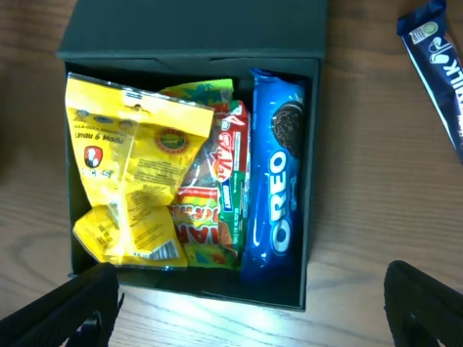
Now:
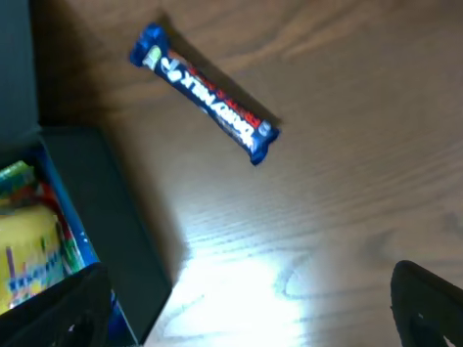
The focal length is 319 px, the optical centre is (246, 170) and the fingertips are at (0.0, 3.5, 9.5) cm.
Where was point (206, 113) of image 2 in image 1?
[434, 109]
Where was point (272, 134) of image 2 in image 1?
out of view
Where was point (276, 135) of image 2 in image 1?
out of view
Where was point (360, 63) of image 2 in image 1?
out of view
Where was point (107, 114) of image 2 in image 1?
[330, 69]
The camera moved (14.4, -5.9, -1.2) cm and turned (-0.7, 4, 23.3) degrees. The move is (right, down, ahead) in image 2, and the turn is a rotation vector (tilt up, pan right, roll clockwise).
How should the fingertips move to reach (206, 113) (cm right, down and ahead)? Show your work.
Same point in image 1: (434, 109)
Lens distortion: small
With the camera's turn undone = (434, 109) rotated by (0.7, -4, -23.3) degrees = (368, 44)
Shift in x = 368 - 206 = 162 px
Pixels from centre = 368 - 246 = 122 px
Depth = (focal length × move right - pixels from centre × move ahead) / shift = (319 × 14.4 - 122 × (-1.2)) / 162 = (4593.6 - (-146.4)) / 162 = 4740 / 162 = 29.3 cm
Right of the camera = (x - centre x) × depth / focal length = (206 - 246) × 29.3 / 319 = -3.7 cm
Down from the camera = (y - centre y) × depth / focal length = (113 - 170) × 29.3 / 319 = -5.2 cm
Offset = (right, down, depth) - fingertips = (-3.7, -5.2, 29.3) - (0.0, 3.5, 9.5) = (-3.7, -8.7, 19.8) cm
Between the fingers? no
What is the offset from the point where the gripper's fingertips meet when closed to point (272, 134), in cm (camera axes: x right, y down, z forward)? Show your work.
Same point in image 1: out of view, so can't triangulate
Depth by eye ≈ 27.1 cm
Right of the camera = (x - centre x) × depth / focal length = (272 - 246) × 27.1 / 319 = 2.2 cm
Down from the camera = (y - centre y) × depth / focal length = (134 - 170) × 27.1 / 319 = -3.1 cm
Offset = (right, down, depth) - fingertips = (2.2, -3.1, 27.1) - (0.0, 3.5, 9.5) = (2.2, -6.6, 17.6) cm
Between the fingers? no
